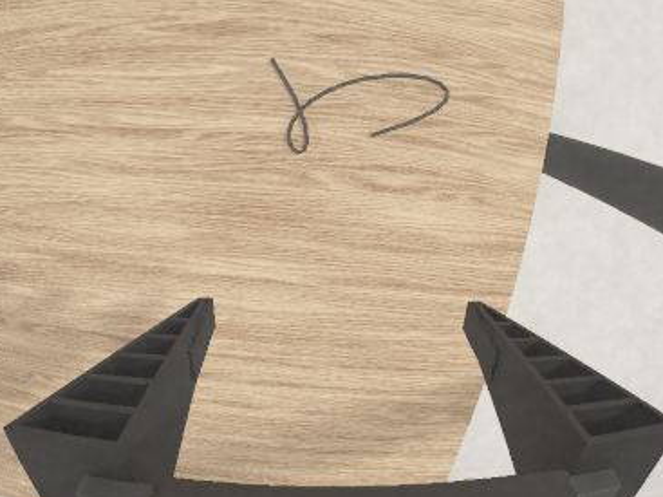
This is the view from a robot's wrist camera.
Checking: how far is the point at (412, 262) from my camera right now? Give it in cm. 39.0 centimeters
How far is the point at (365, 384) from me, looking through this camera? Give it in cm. 43.3 centimeters
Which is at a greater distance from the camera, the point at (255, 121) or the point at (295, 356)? the point at (295, 356)
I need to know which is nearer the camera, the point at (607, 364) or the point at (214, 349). the point at (214, 349)
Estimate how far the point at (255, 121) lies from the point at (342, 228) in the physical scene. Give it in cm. 11.2 centimeters
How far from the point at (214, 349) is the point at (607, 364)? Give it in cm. 146.9 centimeters
